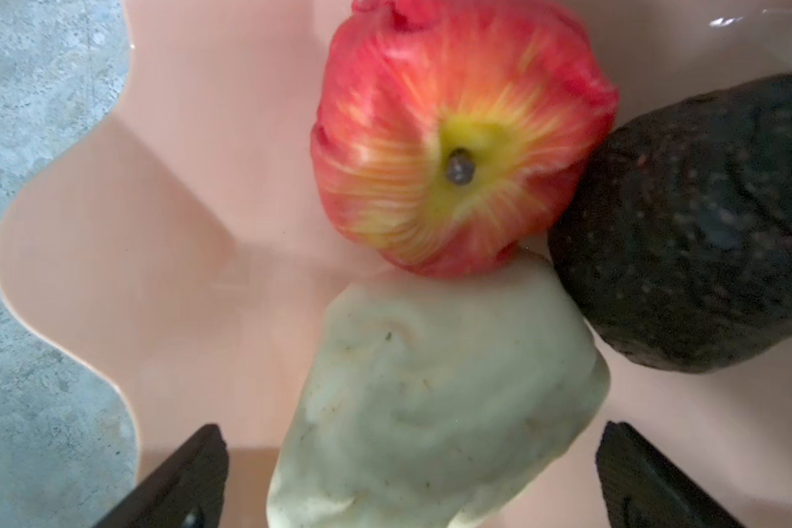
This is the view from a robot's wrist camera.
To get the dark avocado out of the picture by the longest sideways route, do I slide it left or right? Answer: left
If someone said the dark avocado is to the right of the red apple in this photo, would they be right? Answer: yes
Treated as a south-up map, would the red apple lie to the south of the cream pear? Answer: yes
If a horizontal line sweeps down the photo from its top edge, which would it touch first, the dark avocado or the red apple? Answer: the red apple
